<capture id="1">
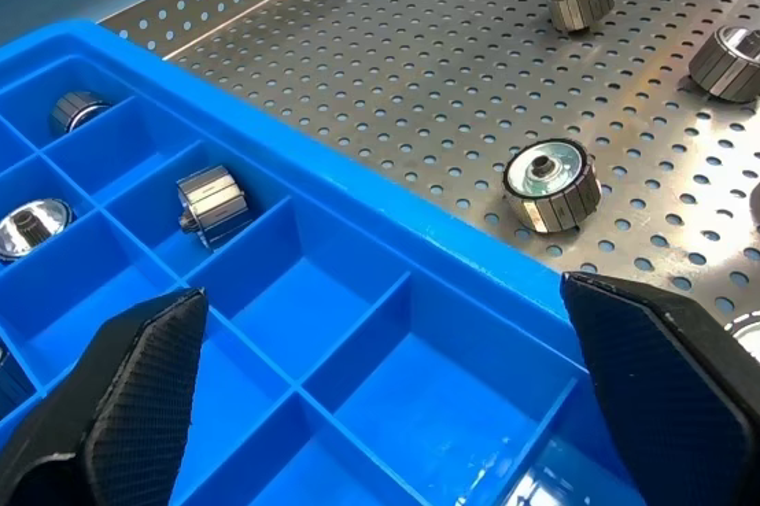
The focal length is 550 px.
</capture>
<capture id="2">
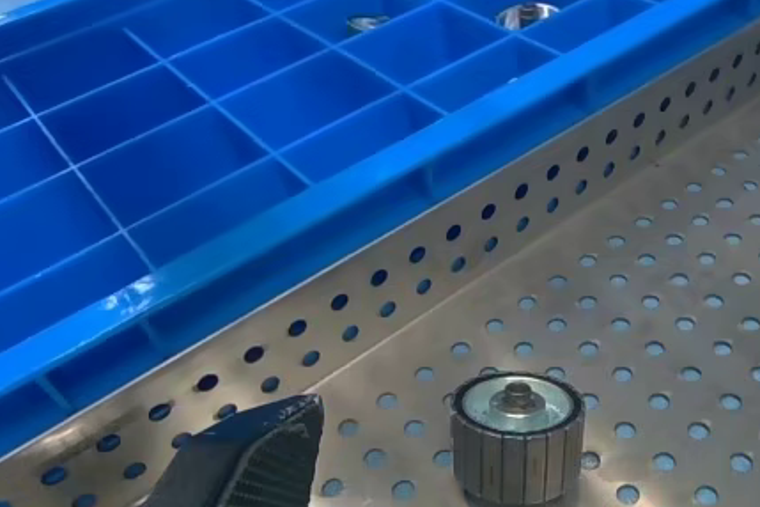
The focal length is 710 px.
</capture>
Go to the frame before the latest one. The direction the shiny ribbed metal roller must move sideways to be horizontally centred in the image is left.
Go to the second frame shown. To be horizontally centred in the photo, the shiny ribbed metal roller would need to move left.
